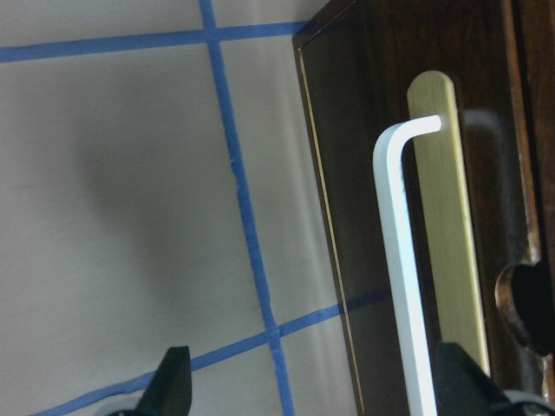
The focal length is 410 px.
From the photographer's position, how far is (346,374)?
382mm

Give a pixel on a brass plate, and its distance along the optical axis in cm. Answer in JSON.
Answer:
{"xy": [447, 224], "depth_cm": 19.8}

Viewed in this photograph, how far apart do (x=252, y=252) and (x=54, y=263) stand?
14.5 centimetres

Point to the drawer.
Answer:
[364,217]

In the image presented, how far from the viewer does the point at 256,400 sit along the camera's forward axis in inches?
13.85

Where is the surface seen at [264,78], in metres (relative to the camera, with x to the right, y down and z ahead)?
(-0.016, -0.102, 0.324)

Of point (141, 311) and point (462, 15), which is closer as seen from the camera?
point (462, 15)

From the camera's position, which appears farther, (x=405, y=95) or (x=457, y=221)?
(x=405, y=95)

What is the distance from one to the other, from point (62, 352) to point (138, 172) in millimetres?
142

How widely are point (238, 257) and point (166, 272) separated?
0.057 meters

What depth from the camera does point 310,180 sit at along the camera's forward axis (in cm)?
34.8

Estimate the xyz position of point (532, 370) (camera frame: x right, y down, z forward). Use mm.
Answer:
(111, 73, 181)

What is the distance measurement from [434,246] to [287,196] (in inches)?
6.10

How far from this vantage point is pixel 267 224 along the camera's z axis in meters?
0.338

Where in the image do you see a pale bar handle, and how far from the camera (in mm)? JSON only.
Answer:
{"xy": [403, 277], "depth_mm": 198}

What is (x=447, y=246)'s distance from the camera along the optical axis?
0.201 meters

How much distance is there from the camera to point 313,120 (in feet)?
1.070

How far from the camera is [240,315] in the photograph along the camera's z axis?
338 mm

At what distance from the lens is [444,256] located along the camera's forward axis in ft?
0.673

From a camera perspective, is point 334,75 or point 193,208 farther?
point 193,208
